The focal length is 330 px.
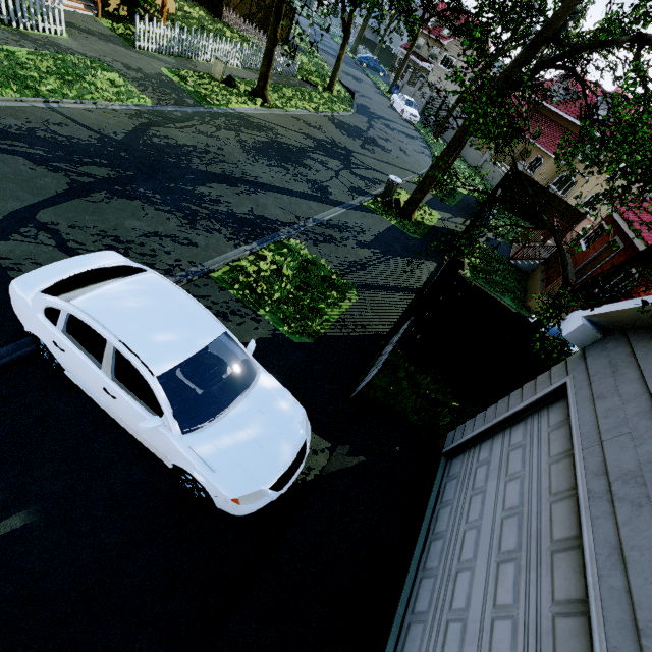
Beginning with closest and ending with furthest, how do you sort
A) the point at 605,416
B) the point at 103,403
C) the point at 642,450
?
1. the point at 642,450
2. the point at 605,416
3. the point at 103,403

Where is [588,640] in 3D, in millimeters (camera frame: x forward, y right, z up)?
(2217, 1784, -2137)

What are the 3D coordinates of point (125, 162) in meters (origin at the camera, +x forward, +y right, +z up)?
(8.56, -5.26, 4.29)

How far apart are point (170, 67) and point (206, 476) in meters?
17.2

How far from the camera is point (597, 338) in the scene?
4191mm

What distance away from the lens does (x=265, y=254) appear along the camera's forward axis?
28.0 feet

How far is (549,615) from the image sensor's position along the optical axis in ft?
8.32

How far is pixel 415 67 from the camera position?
151 ft

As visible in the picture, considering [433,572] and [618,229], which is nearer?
[433,572]

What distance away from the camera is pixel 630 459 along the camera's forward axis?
2.70m

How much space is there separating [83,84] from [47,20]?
4205mm

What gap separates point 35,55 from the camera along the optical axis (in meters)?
9.97

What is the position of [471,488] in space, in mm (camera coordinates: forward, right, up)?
(4559, 2030, -2272)

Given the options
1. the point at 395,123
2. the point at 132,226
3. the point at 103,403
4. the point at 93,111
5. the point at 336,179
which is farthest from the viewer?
the point at 395,123

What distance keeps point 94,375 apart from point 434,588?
4.79 meters

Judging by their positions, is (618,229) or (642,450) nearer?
(642,450)

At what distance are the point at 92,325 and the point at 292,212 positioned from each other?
7848 mm

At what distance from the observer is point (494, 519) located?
376 cm

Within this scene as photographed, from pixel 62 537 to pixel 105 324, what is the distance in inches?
93.4

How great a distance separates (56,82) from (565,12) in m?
14.8

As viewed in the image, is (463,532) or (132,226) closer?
(463,532)

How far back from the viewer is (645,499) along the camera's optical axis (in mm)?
2393

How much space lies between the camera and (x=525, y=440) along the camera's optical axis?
427 cm
